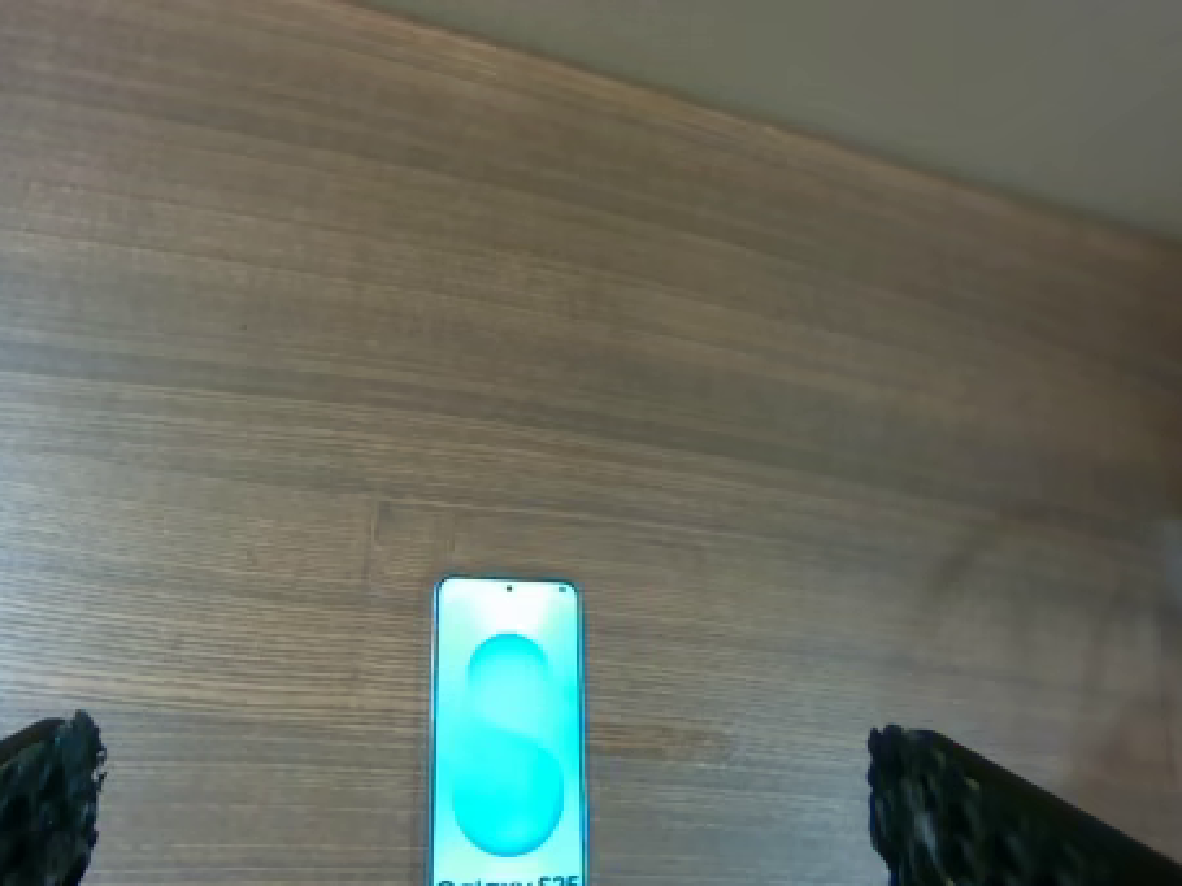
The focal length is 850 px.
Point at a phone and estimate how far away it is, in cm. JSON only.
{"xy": [505, 752], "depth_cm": 37.2}
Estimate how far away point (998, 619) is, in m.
0.47
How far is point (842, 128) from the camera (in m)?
0.54
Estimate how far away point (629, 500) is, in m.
0.43
